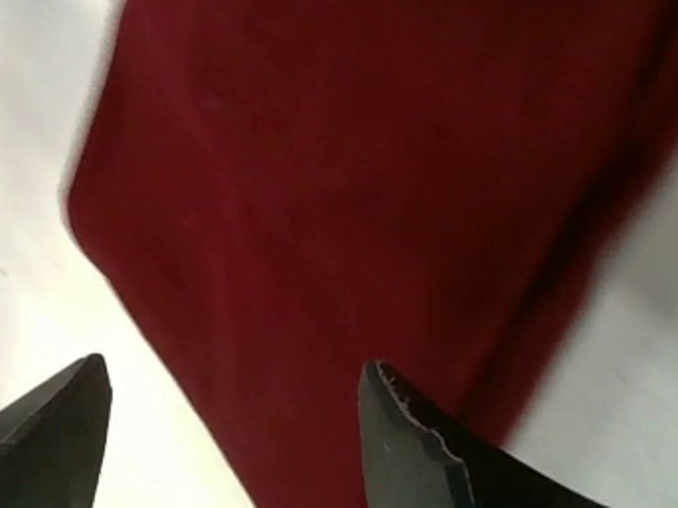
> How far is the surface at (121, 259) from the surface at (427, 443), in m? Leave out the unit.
0.249
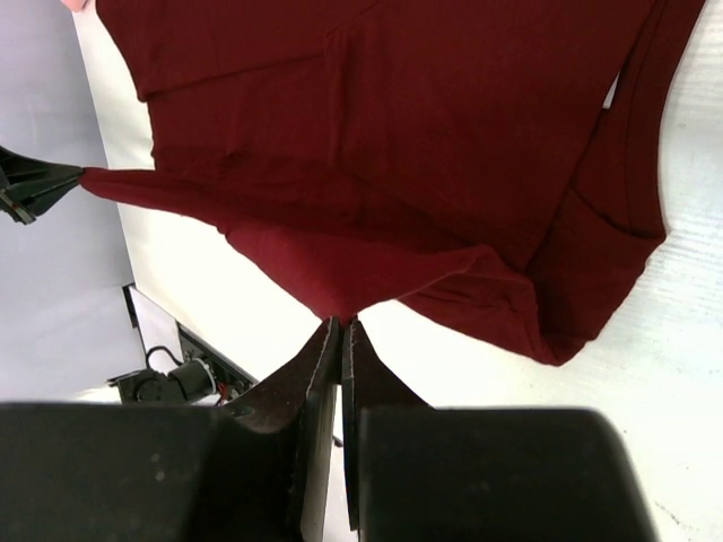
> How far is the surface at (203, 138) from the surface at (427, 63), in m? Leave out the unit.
0.318
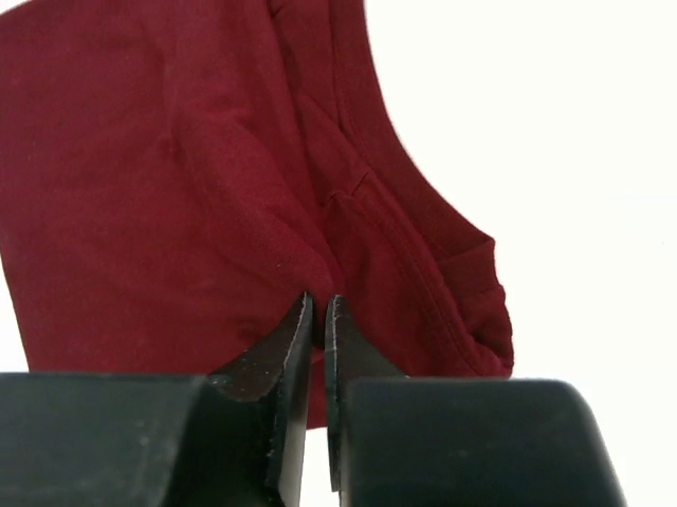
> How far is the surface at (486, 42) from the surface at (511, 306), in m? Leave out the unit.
0.118
